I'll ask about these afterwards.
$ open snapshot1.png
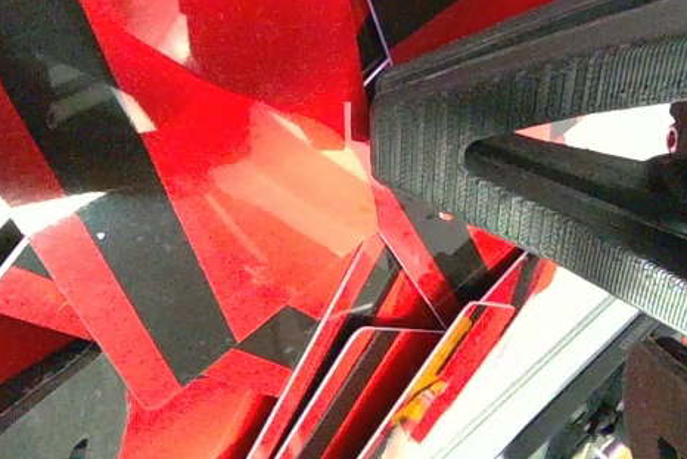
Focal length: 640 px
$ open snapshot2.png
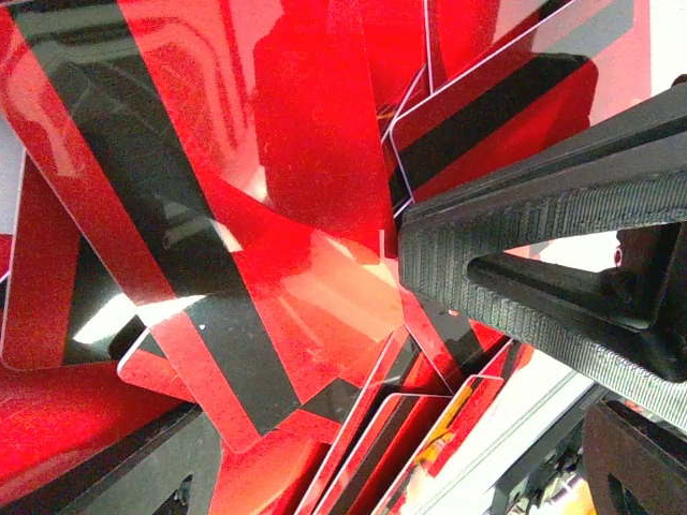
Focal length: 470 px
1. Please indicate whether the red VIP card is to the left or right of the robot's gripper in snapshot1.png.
left
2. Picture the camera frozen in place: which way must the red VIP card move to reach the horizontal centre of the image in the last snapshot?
right
